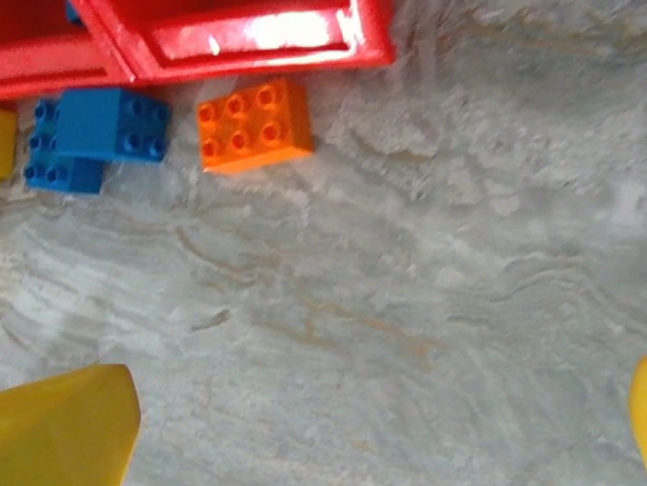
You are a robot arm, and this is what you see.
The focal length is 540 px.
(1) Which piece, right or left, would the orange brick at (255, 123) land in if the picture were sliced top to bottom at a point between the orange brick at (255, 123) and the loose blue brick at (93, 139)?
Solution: right
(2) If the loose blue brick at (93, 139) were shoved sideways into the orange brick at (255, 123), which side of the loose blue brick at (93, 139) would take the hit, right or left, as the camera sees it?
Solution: right
